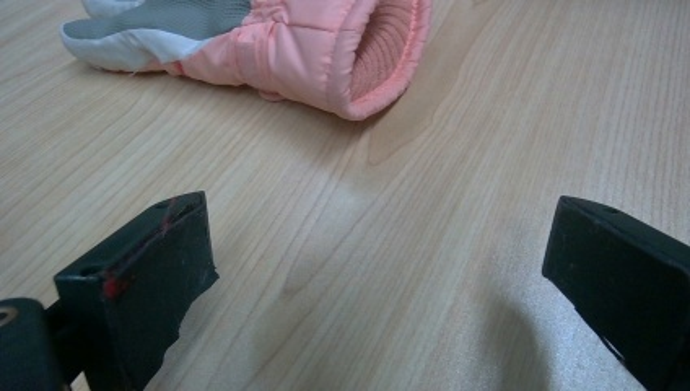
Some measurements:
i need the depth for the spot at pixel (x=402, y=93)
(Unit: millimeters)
163
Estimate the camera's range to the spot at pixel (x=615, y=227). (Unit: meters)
0.069
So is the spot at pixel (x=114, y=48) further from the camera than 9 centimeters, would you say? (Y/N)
Y
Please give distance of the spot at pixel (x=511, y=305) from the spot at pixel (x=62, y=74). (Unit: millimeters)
259
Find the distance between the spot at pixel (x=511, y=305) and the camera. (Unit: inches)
4.1
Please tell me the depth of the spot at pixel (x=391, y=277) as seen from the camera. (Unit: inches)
4.5
